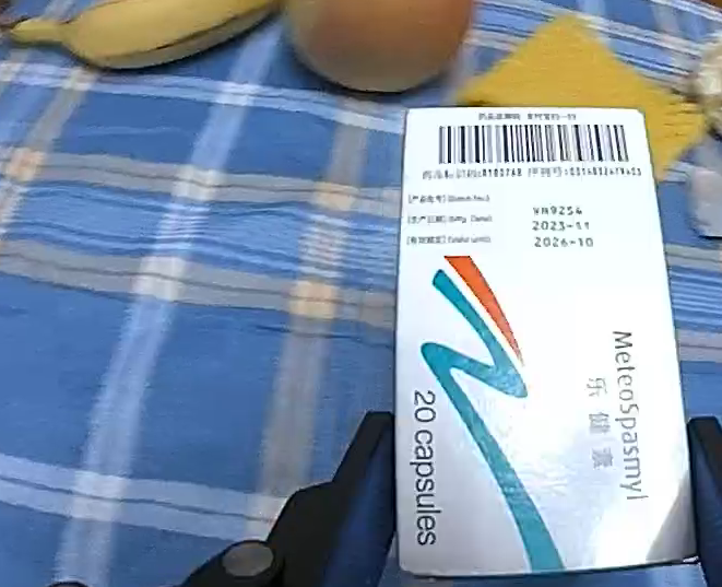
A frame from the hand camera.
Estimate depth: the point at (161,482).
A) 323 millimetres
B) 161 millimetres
B
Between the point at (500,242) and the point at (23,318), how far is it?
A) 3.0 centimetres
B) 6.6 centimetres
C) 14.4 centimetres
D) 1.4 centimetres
C
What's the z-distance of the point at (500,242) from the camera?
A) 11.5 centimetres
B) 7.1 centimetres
A
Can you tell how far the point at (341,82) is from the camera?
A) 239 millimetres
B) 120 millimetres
A
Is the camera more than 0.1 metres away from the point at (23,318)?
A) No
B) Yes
B
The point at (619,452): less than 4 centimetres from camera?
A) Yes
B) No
B
